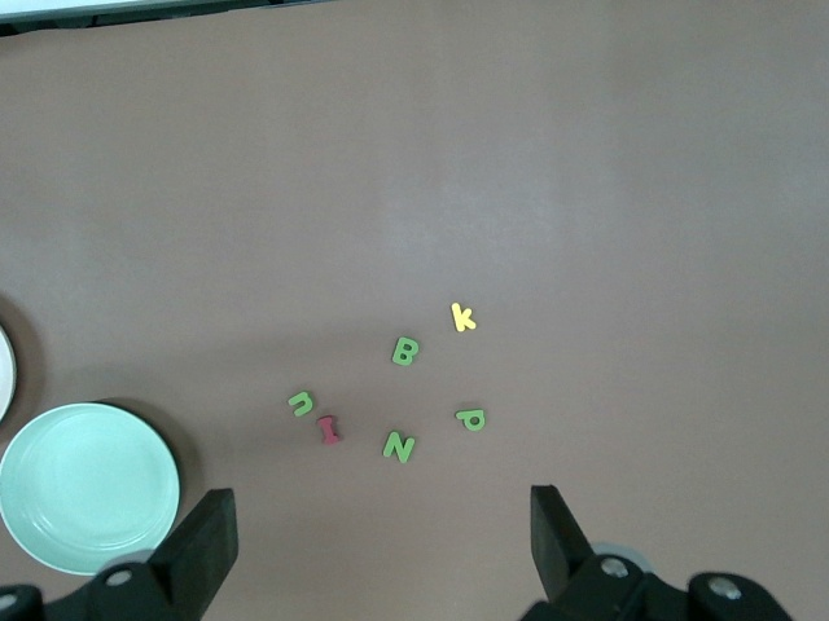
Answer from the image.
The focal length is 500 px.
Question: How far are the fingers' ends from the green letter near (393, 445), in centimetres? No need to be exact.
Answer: Around 43 centimetres to the green letter near (393, 445).

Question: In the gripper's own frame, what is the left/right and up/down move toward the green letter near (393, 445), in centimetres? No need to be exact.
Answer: You'd move 1 centimetre to the left and 14 centimetres down.

